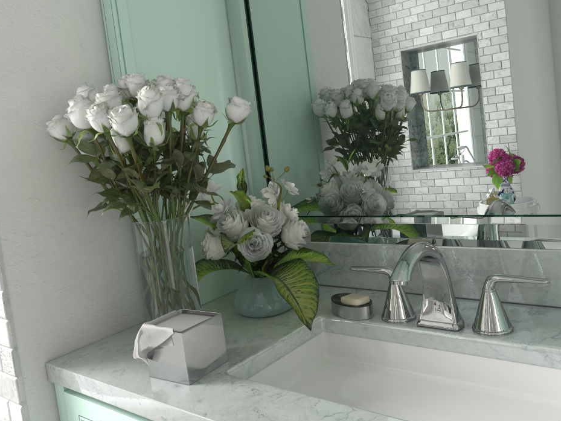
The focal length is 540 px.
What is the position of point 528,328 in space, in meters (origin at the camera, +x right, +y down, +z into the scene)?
(0.52, 0.25, 1.13)

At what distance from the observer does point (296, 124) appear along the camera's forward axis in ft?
5.25

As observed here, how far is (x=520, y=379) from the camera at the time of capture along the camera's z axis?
108 cm

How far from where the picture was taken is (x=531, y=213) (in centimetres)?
123

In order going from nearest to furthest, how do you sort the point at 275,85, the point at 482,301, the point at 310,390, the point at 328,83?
the point at 482,301, the point at 310,390, the point at 328,83, the point at 275,85

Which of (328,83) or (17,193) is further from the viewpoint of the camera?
(328,83)

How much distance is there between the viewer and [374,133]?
1442mm

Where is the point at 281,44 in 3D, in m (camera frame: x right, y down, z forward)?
(0.00, -0.50, 1.58)

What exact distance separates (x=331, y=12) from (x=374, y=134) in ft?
1.18

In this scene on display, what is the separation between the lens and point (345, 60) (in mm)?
1454

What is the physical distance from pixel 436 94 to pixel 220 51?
70 cm

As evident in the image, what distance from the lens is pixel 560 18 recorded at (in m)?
1.12

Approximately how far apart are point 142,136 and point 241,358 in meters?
0.52

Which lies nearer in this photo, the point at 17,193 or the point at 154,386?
the point at 154,386

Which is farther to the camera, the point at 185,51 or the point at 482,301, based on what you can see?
the point at 185,51

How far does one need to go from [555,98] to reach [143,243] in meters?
0.97

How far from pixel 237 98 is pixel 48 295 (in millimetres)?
649

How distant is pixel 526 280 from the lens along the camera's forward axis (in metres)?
1.08

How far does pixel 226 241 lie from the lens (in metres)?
1.30

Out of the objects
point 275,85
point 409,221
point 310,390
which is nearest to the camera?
point 310,390

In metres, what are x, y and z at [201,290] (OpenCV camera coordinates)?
(-0.23, 0.23, 1.59)

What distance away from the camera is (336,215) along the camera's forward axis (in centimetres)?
157

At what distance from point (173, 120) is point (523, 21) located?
0.93 metres
